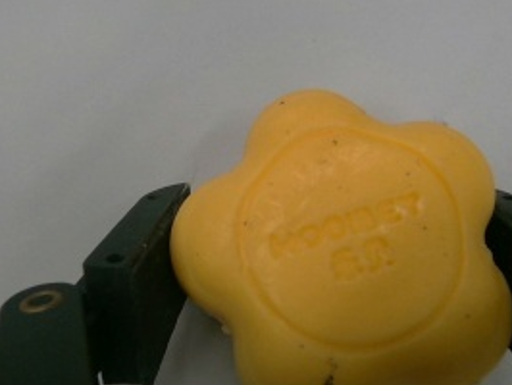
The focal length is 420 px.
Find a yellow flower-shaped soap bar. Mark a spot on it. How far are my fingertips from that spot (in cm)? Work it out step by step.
Where the fingertips would meet: at (316, 216), depth ≈ 11.4 cm
Yellow flower-shaped soap bar: at (330, 253), depth ≈ 6.6 cm
Forward = object depth - fingertip depth = 6.6 - 11.4 = -4.8 cm
Right of the fingertips ≈ -0.2 cm
Down from the fingertips ≈ 0.3 cm
Total distance = √(forward² + right² + down²) = √((-4.8)² + (-0.2)² + 0.3²) = 4.8 cm
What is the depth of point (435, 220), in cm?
6.7
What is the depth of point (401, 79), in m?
0.122
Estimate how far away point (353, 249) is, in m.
0.066
